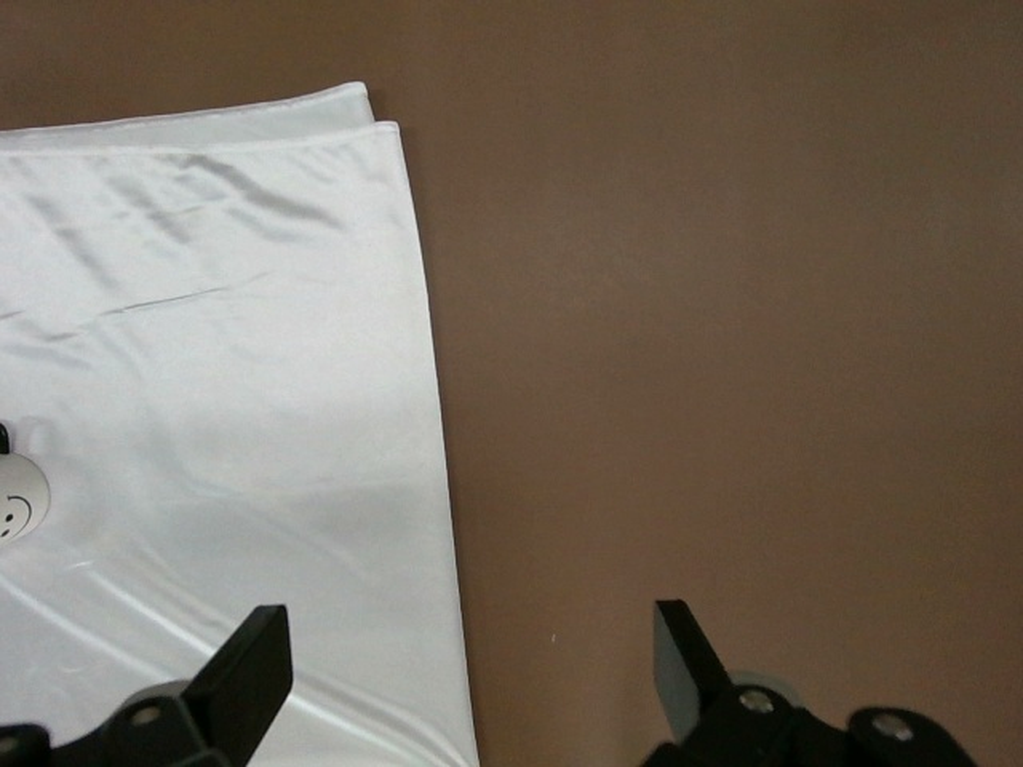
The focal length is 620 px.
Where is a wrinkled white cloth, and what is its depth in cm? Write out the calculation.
Position in the image: (218, 382)
Edge pixels: (37, 464), (439, 421)
Apparent size = sqrt((439 - 37)^2 + (464 - 421)^2) = 404 px
Actual size: about 39.7 cm
Depth = focal length * actual size / apparent size = 620 * 39.7 / 404 = 60.9 cm
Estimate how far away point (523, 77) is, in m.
0.583
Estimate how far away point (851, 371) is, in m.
0.628
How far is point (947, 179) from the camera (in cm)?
61.1
